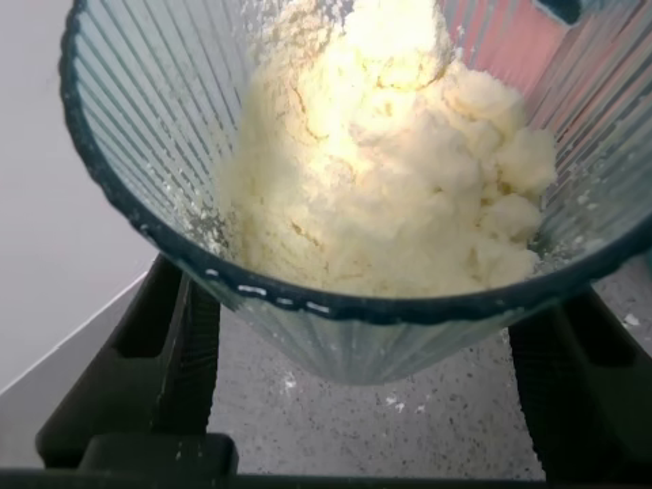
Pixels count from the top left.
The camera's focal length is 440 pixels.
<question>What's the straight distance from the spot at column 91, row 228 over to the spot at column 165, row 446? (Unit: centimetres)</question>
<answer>51.3 centimetres</answer>
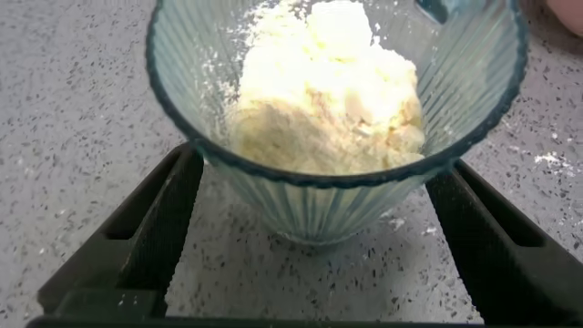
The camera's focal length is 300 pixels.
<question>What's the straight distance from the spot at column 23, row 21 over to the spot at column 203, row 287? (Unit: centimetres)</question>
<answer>26.6 centimetres</answer>
